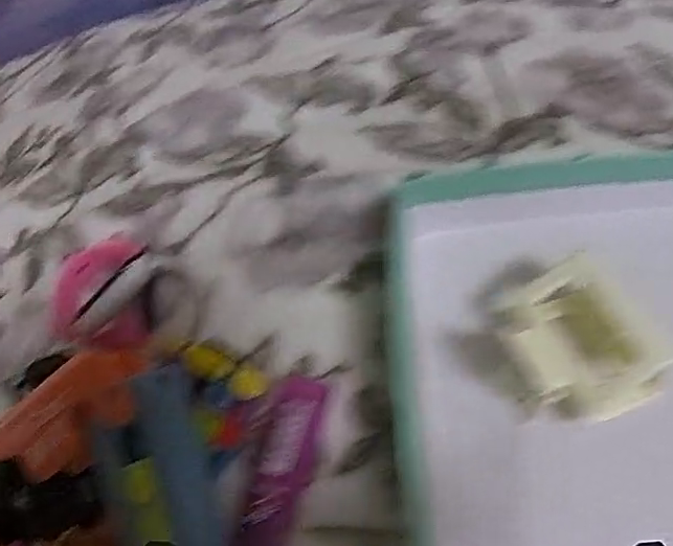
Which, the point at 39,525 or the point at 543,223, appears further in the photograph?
the point at 543,223

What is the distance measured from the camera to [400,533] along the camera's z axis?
19.8cm

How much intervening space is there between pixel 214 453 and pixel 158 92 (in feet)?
0.810

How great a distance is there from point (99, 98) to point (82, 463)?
0.275 metres

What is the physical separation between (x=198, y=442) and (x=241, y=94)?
0.682ft

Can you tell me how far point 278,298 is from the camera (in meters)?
0.265

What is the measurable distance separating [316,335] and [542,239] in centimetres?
9.9

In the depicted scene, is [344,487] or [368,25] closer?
[344,487]

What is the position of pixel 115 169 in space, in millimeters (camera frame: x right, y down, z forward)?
(-121, -59, 338)

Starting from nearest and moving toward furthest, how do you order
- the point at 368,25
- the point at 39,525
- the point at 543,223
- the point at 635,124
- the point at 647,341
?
the point at 647,341, the point at 39,525, the point at 543,223, the point at 635,124, the point at 368,25

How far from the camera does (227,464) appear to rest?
0.226 meters

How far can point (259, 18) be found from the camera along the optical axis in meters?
0.405

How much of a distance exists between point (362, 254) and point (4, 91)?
14.10 inches

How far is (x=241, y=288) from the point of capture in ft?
0.894

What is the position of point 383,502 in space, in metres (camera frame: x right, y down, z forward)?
(0.015, 0.077, 0.206)

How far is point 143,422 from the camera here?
187 mm

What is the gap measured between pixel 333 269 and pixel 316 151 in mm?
74

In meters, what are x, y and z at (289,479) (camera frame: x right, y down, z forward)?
(-0.017, 0.069, 0.207)

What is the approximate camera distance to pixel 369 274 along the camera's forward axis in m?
0.261

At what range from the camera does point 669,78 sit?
298 millimetres

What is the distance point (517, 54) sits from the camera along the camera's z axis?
1.075 feet

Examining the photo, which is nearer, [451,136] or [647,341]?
[647,341]

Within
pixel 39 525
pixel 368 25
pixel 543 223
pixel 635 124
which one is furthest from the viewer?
pixel 368 25
